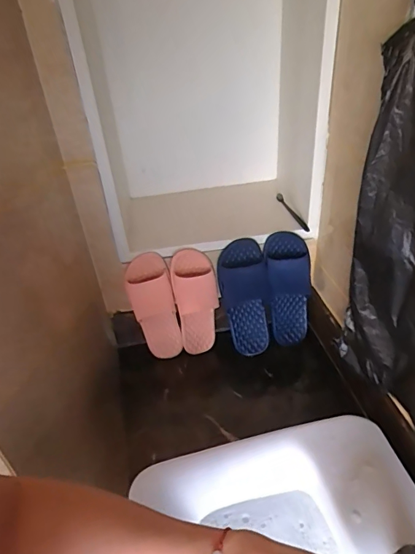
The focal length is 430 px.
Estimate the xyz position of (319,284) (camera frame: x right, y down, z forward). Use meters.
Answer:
(0.263, 0.018, 1.000)

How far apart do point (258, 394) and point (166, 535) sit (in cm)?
59.9

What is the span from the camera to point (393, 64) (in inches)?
19.69

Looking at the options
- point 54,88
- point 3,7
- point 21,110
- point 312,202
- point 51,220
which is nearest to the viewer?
point 3,7

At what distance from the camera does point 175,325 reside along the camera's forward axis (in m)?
1.005

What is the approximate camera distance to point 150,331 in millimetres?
1007

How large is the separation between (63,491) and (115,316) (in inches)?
26.82

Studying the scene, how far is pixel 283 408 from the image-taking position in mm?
876

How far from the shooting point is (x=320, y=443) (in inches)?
28.59

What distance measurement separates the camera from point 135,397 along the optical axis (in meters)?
0.951

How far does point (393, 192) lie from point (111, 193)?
52.5cm

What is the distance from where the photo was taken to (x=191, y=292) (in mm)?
960

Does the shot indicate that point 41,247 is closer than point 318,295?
Yes

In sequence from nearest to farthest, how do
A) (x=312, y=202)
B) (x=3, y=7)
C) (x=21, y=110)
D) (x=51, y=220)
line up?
1. (x=3, y=7)
2. (x=21, y=110)
3. (x=51, y=220)
4. (x=312, y=202)

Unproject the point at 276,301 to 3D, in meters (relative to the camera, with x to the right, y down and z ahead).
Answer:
(0.166, 0.060, 1.021)

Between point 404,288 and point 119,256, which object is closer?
point 404,288

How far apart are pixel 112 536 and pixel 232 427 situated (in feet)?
1.810

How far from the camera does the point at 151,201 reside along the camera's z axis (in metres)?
1.129

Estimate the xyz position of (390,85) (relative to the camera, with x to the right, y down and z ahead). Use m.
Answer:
(0.216, -0.227, 0.503)

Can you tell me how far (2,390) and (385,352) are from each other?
0.675 metres

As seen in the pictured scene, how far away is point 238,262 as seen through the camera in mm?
967

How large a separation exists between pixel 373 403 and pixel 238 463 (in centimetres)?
27.7
